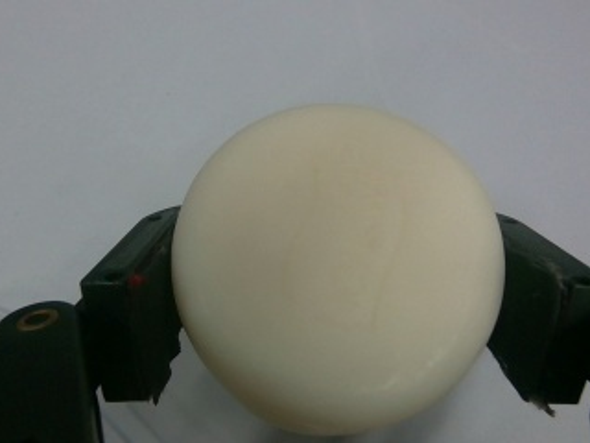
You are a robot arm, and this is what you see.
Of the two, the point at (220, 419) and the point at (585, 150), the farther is the point at (585, 150).
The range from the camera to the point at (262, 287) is 7.1 cm.
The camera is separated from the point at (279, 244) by 7.3 cm.
